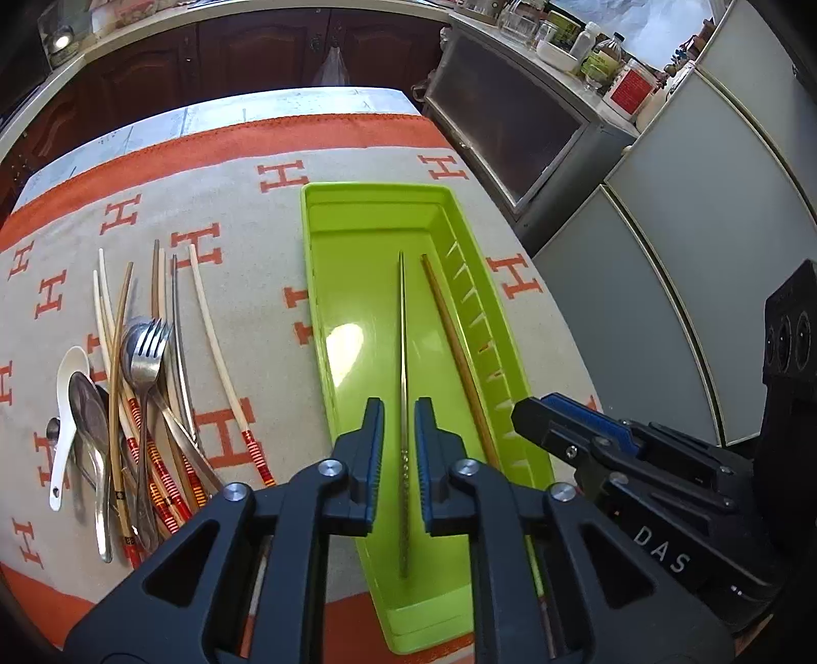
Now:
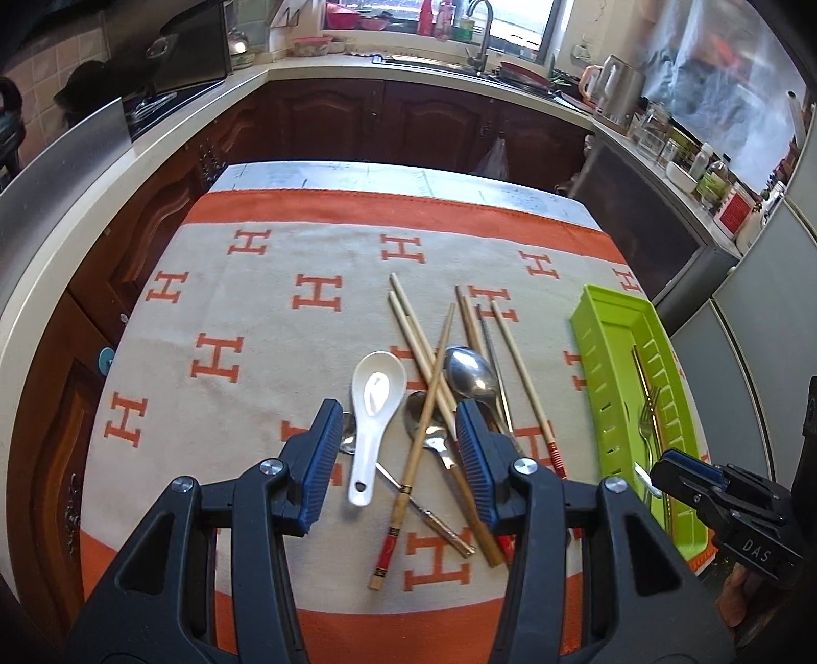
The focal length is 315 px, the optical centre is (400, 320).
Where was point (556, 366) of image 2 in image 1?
[270, 314]
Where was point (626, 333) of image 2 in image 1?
[422, 239]
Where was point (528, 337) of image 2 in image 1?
[230, 281]
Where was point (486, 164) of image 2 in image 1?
[322, 77]
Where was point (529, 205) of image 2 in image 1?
[309, 106]
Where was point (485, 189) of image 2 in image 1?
[256, 103]
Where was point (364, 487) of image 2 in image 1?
[58, 492]
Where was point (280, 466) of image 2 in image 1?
on the gripper
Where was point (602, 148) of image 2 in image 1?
[459, 38]
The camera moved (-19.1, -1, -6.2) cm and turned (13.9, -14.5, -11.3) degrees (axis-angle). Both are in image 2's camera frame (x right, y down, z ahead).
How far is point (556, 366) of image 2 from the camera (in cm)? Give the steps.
Same point in image 1: (270, 314)
Lens distortion: too large to triangulate
Estimated depth ~ 27.6 cm
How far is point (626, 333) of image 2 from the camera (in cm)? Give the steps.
Same point in image 1: (422, 239)
Lens distortion: too large to triangulate
Estimated depth ~ 31.5 cm
